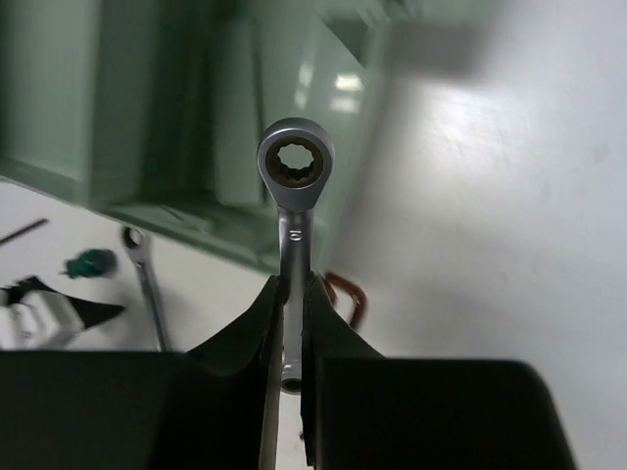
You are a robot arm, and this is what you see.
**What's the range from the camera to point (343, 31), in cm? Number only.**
24.0

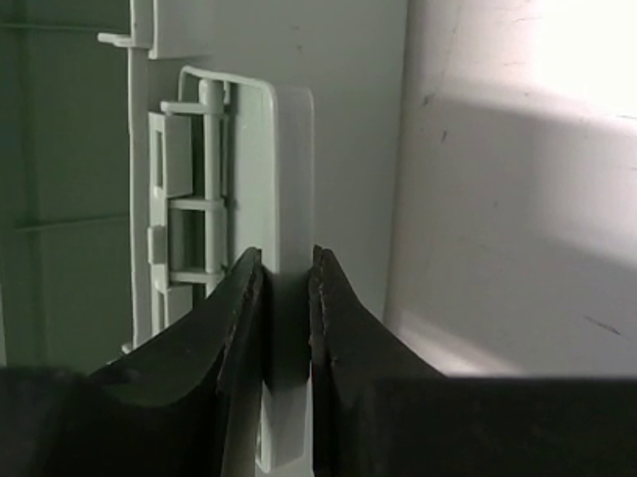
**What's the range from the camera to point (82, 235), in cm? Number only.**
30.3

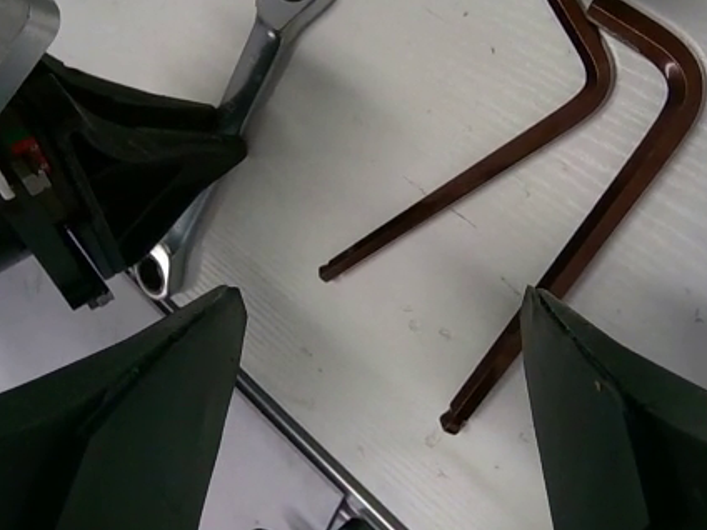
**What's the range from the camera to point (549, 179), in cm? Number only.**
22.5

